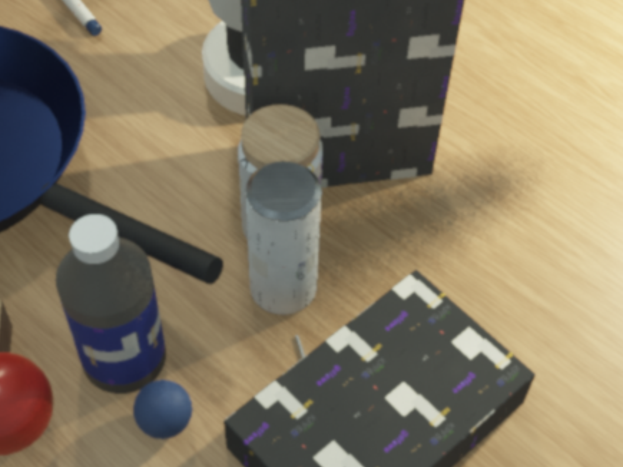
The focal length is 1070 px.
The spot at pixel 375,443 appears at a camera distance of 72.9 centimetres.
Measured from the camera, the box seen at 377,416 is 74.1 centimetres away.
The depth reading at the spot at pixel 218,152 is 93.7 centimetres.
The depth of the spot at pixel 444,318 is 78.8 centimetres.
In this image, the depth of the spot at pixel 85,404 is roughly 79.3 centimetres.
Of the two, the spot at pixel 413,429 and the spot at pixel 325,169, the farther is the spot at pixel 325,169.
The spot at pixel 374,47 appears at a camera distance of 78.9 centimetres.
